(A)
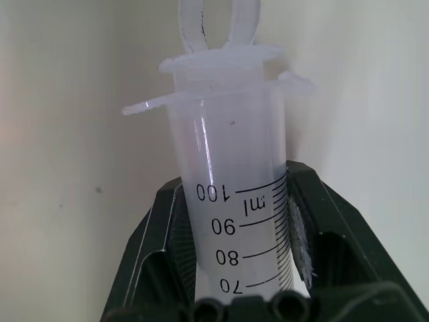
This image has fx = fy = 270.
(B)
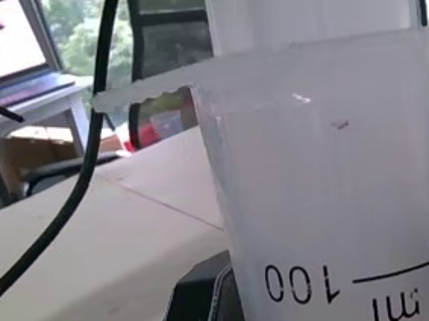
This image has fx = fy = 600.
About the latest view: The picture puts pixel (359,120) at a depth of 6.7 cm.
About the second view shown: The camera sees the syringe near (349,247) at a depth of 6.8 cm.
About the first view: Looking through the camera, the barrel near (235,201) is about 7.3 cm away.
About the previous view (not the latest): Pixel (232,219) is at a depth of 7.4 cm.
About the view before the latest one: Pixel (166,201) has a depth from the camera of 7.6 cm.
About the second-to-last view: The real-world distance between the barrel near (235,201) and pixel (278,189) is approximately 1.3 cm.
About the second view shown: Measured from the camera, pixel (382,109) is 6.7 cm away.
